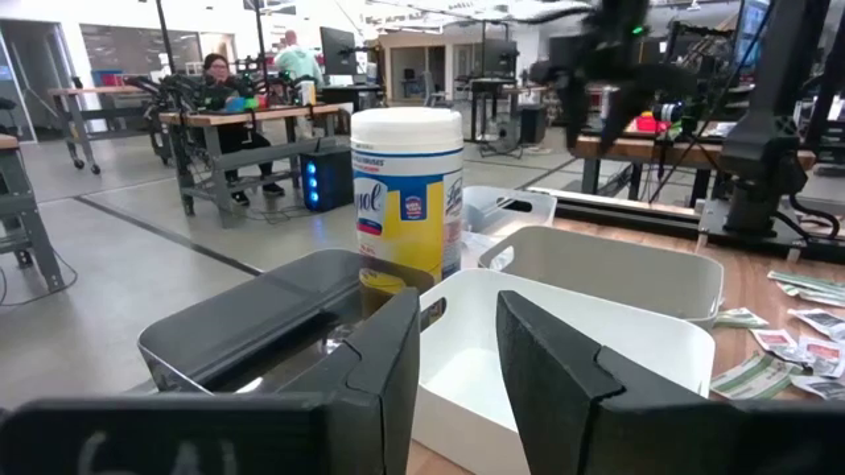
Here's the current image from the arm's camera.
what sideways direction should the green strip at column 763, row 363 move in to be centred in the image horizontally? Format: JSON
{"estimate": "left"}
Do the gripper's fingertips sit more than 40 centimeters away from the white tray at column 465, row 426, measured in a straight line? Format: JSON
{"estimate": false}
